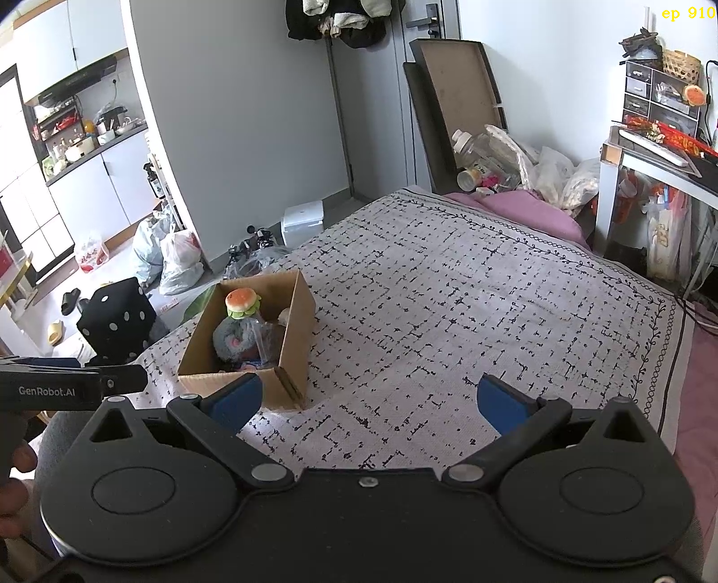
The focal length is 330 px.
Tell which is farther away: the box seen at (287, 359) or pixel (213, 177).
pixel (213, 177)
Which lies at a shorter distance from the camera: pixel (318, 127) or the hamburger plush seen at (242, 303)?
the hamburger plush seen at (242, 303)
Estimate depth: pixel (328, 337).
0.5m
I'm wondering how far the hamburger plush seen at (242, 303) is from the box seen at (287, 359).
0.1m
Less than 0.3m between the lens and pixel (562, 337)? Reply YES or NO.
NO
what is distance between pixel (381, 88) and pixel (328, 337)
1.2m
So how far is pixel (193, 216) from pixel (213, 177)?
0.2m
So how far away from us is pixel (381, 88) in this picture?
1.3m
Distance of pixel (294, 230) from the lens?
1.5m
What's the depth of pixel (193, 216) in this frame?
1.3m
